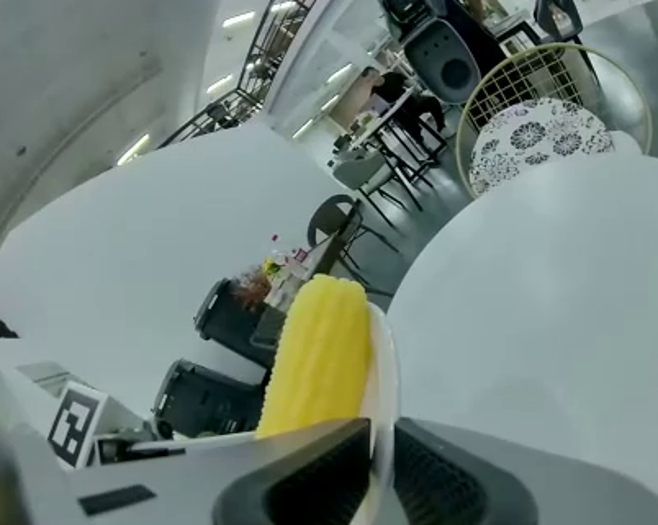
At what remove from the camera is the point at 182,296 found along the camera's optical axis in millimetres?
2452

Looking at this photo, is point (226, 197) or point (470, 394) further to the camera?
point (226, 197)

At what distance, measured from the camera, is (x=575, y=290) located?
0.571ft

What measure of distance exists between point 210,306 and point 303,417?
2264 millimetres

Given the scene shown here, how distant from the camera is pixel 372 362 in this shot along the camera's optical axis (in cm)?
12.1

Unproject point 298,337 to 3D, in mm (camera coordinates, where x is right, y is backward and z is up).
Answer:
(-17, -130, -40)

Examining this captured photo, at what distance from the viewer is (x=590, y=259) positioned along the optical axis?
17.4 cm

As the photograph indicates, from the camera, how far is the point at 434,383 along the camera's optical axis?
256 millimetres

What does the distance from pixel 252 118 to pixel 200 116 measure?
45.33 inches

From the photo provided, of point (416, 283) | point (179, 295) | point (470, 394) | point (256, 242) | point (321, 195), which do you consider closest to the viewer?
point (470, 394)

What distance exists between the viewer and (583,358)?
13.2 centimetres

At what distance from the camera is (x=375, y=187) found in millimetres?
2252

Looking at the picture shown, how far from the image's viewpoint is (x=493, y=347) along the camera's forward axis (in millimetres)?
222

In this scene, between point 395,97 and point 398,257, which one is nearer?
point 398,257

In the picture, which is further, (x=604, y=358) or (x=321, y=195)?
(x=321, y=195)

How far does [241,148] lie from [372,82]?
6.214 ft

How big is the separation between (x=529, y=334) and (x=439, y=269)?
198mm

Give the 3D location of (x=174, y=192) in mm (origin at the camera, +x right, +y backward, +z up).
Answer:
(-1813, -2808, 844)

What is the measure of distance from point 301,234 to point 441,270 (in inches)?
114.07

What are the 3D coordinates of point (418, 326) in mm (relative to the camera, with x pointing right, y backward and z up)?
(131, -344, -94)

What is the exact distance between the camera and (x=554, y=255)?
21.7 cm

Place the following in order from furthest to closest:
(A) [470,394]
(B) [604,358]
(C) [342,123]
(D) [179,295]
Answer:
(C) [342,123] > (D) [179,295] > (A) [470,394] > (B) [604,358]

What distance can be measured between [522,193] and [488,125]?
1.643 feet
